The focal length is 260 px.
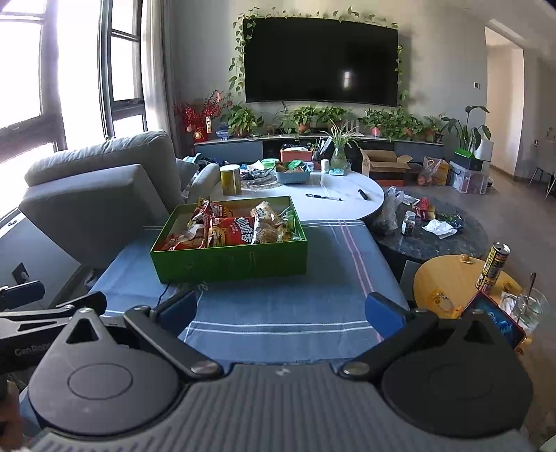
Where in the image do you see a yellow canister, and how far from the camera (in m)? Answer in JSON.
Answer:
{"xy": [230, 179], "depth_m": 0.953}

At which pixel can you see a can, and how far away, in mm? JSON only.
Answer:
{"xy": [493, 268], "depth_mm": 414}

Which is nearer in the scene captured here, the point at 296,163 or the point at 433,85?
the point at 296,163

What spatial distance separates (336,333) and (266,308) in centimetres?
10.4

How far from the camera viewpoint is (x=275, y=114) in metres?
2.240

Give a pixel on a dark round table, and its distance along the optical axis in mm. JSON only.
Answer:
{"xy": [420, 246], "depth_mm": 767}

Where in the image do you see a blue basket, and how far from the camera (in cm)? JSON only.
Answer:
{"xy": [294, 176], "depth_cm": 104.2}

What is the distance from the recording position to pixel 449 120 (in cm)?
211.7

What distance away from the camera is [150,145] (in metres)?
0.555

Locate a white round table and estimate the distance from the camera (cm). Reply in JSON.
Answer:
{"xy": [334, 202], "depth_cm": 89.4}

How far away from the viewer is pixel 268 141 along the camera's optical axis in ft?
7.221

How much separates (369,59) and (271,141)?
1253 millimetres

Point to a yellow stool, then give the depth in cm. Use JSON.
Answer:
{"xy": [452, 282], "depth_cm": 50.2}

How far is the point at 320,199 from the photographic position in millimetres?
914

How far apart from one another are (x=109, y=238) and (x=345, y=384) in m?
0.775

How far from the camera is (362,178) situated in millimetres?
1120

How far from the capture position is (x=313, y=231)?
53.4 cm

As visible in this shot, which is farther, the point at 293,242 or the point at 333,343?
the point at 293,242

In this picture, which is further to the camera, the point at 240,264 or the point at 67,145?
the point at 67,145

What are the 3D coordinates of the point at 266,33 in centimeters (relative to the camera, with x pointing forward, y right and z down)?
(181.1, -12.7, -175.4)

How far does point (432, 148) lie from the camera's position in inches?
85.47

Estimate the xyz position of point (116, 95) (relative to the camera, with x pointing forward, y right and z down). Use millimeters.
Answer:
(1451, -1235, -1018)

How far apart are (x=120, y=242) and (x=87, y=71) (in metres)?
1.425
